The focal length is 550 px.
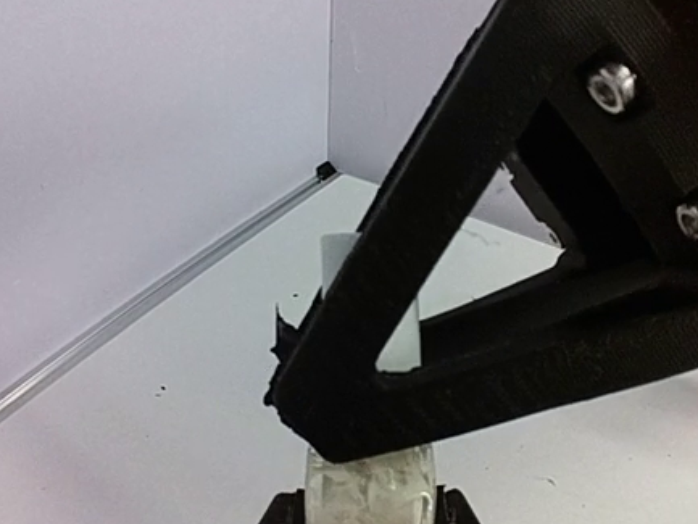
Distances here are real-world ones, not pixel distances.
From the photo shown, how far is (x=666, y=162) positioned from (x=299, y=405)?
61 mm

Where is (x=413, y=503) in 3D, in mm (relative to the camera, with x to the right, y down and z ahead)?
(10, 37, 79)

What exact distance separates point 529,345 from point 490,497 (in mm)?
395

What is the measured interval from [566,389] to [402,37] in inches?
28.39

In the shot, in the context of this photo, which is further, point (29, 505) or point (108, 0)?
point (108, 0)

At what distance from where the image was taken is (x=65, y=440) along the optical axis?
44.3cm

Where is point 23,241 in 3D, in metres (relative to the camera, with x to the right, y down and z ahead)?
(-0.317, -0.017, 0.471)

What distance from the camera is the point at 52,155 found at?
46.8 centimetres

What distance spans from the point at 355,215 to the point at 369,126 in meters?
0.16

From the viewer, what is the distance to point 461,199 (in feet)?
0.22

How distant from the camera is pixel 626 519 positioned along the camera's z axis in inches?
15.17

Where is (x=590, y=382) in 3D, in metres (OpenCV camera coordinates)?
(0.034, 0.017, 0.071)

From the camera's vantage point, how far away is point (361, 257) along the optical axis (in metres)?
0.07

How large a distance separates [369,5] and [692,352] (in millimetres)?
751

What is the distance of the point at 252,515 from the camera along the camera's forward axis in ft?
1.32

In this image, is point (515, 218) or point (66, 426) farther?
point (515, 218)

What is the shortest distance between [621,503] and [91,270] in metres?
0.57

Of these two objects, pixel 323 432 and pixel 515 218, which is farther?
pixel 515 218

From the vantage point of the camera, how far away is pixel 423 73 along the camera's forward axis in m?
0.72

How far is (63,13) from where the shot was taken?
417 mm

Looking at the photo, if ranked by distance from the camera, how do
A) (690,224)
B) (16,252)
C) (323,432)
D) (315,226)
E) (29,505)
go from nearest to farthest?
(690,224)
(323,432)
(29,505)
(16,252)
(315,226)

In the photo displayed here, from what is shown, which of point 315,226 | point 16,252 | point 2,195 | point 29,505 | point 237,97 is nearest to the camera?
point 29,505

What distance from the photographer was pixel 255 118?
2.327 ft
